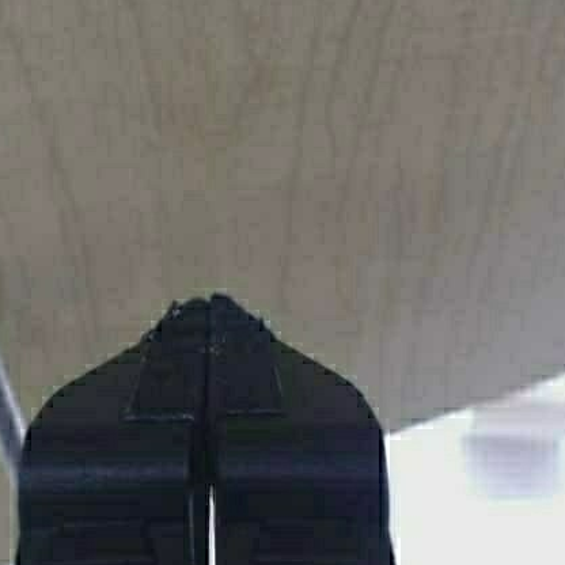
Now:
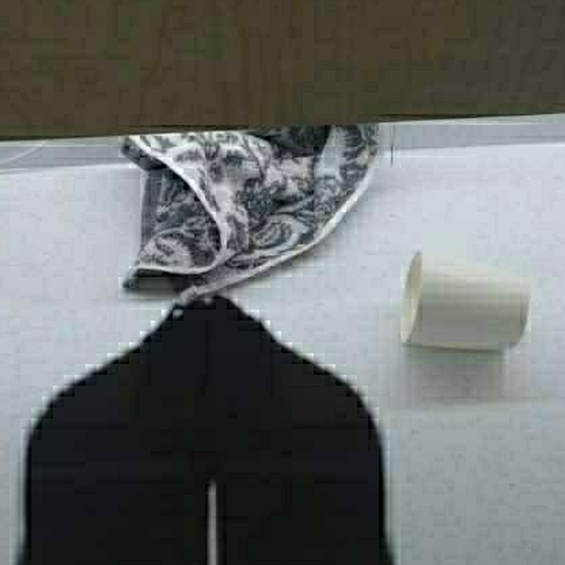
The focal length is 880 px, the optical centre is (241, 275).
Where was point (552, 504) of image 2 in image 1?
out of view
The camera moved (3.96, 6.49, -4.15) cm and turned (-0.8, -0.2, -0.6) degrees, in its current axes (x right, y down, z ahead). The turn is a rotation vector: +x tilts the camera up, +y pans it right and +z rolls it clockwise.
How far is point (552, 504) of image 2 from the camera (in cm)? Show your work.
Match in image 1: out of view, so can't triangulate
Depth ≈ 60.4 cm
